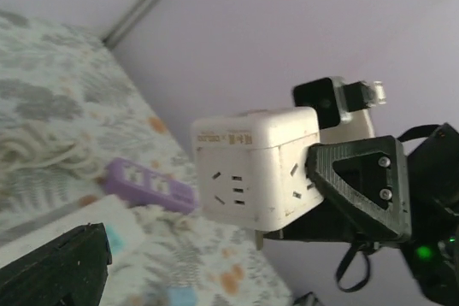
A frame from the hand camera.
Does pushing the gripper 0.1 metres ahead make its fingertips overshoot the white power strip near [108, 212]?
Answer:
No.
From the white power strip, is the gripper toward the left or right edge of the image?
Answer:
right
which direction does the white power strip need to be dragged to reach the white plug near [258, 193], right or left?
Answer:
right
To be at the white power strip, must the white plug go farther from the camera or closer to it?
Answer:
farther
